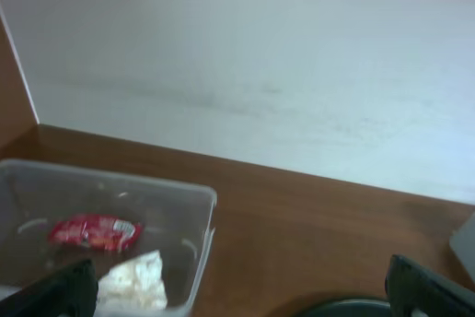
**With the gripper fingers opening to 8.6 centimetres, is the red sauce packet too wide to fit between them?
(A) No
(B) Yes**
A

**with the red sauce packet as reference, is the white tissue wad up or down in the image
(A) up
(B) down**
B

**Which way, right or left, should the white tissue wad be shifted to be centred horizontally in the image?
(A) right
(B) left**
A

